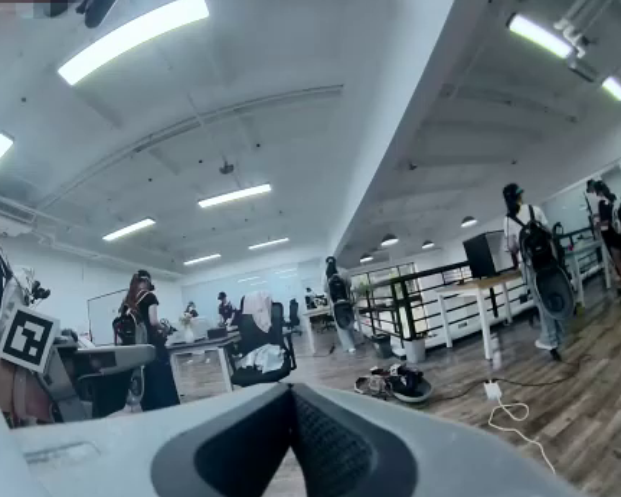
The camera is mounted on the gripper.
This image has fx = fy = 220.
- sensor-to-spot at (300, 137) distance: 3.6 m
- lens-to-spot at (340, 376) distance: 2.3 m
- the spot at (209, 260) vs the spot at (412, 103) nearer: the spot at (412, 103)
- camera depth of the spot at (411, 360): 2.2 m
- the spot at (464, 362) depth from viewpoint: 1.8 m
